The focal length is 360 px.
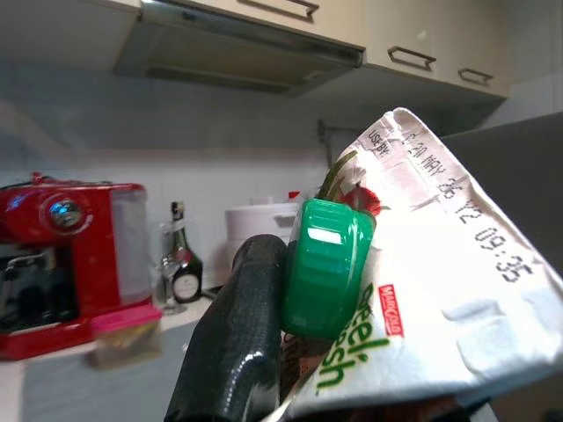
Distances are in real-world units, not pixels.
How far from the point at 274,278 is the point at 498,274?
0.046 m

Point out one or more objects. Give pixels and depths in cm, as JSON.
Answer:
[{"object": "green cap", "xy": [320, 269], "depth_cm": 6.8}]

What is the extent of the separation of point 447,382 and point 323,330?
28mm

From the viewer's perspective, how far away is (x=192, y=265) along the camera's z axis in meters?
0.855

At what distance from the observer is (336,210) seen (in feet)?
0.239

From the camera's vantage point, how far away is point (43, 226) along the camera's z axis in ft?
1.940

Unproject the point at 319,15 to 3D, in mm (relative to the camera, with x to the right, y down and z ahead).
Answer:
(83, -469, 840)

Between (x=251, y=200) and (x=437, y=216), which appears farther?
(x=251, y=200)

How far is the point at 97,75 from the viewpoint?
865mm

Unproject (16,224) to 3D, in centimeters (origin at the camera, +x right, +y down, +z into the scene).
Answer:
(-43.4, 1.9, 57.2)

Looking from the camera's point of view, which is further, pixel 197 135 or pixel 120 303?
pixel 197 135

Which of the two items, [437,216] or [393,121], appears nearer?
[437,216]

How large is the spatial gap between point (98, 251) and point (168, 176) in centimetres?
34.4

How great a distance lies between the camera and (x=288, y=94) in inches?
45.64

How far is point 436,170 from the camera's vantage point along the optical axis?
79mm

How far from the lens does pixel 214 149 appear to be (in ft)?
3.331

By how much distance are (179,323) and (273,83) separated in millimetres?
706

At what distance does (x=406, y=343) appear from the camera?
0.241 ft
